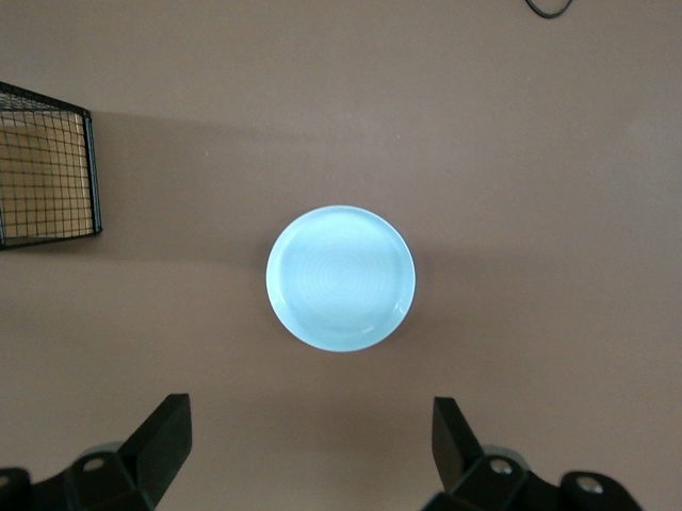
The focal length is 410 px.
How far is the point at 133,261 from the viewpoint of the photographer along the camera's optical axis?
53.9cm

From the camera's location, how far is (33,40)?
0.50m

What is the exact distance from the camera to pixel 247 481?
1.916ft

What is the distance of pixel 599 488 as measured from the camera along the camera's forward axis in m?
0.09

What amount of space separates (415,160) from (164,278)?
14.03 inches

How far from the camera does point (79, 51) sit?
0.50 m

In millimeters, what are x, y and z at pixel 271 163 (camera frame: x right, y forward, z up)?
(-90, 511, 116)

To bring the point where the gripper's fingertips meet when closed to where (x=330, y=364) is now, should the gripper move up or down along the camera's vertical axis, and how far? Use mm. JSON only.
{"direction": "down", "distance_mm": 84}

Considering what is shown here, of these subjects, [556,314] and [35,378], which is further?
[35,378]

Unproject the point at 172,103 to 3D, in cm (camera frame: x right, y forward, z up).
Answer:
(-21.1, 50.4, 18.9)

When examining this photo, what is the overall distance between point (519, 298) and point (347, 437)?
0.30 metres

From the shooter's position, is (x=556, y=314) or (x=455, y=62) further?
(x=556, y=314)

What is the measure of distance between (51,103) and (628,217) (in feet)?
2.24

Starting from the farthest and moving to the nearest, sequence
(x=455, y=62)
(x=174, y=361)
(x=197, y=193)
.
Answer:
(x=174, y=361) > (x=197, y=193) > (x=455, y=62)

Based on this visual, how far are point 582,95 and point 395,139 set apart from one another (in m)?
0.22

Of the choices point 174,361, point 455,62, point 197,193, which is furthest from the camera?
point 174,361

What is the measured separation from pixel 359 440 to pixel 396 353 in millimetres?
135

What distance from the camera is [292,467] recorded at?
577 millimetres

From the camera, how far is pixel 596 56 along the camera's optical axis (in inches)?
18.61

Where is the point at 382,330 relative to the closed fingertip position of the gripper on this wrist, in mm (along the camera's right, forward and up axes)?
(60, 363, -34)

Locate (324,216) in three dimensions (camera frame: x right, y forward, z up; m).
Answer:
(-0.024, 0.515, 0.050)

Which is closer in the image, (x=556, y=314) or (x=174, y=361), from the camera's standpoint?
(x=556, y=314)

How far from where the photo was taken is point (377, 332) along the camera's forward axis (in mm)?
527

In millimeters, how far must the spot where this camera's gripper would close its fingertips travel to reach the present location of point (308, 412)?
429

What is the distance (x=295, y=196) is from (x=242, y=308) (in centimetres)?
16.3

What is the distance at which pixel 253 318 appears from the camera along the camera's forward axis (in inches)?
21.45

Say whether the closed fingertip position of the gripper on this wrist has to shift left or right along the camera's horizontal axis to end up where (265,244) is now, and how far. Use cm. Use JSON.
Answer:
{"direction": "left", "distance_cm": 8.9}
